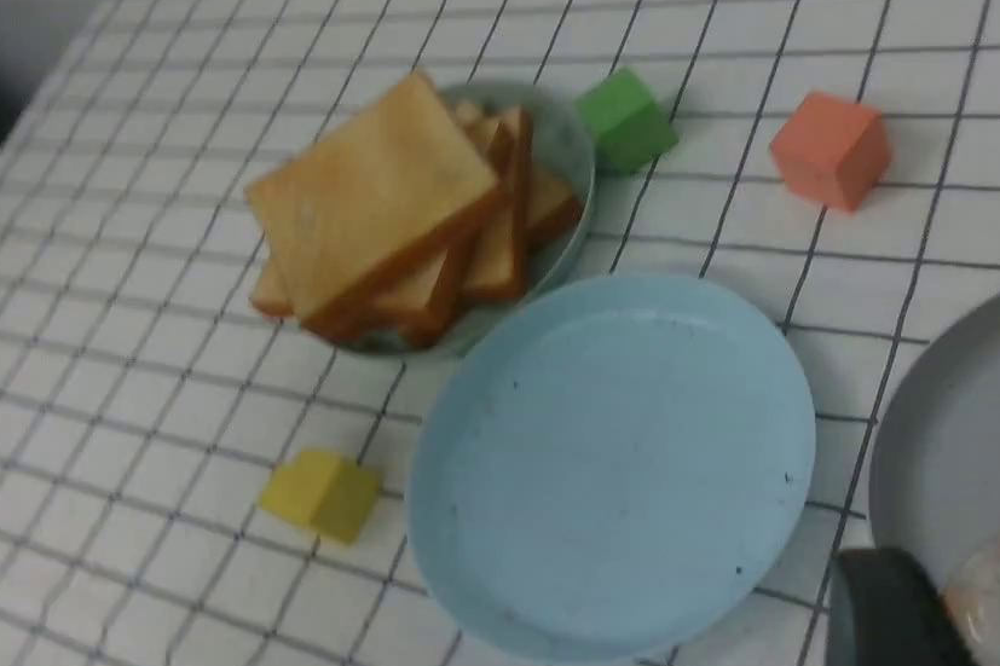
Swinging the camera left or right would put the yellow block seen at (324, 488) closer to the centre of view. Which is it? Return JSON. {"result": "left"}
If this photo were rotated 90 degrees clockwise, would the grey plate seen at (974, 432) end up nearer the top or bottom? Return JSON. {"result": "bottom"}
